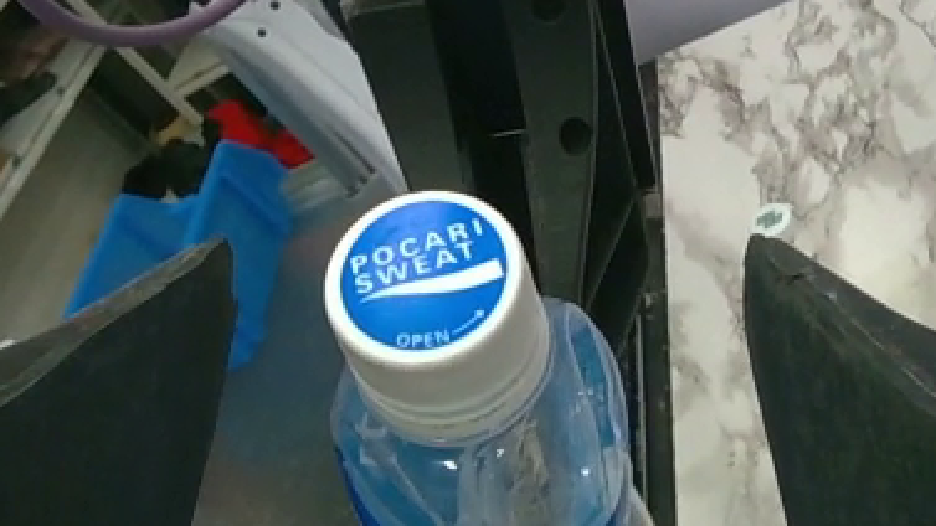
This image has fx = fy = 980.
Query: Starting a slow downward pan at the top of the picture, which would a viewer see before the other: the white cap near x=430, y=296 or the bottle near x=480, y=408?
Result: The white cap
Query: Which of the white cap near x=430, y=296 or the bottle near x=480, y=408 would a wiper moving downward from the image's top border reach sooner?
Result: The white cap
